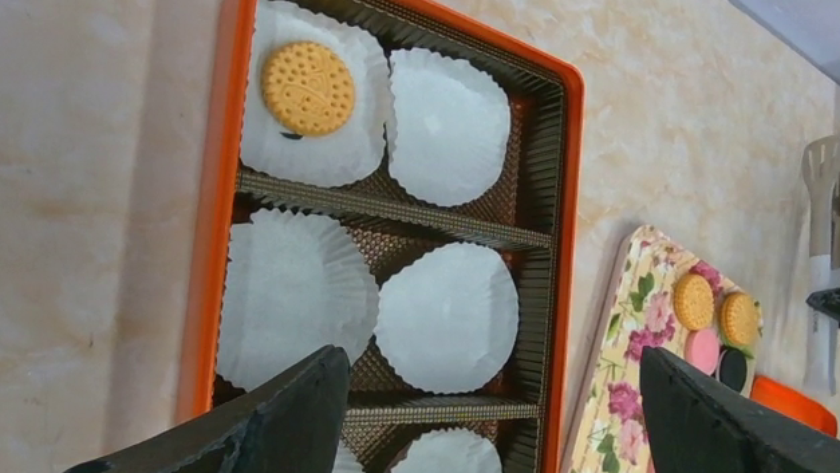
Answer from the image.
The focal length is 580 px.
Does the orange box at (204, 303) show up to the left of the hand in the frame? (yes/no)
Yes.
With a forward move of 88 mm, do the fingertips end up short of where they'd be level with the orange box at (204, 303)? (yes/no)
No.
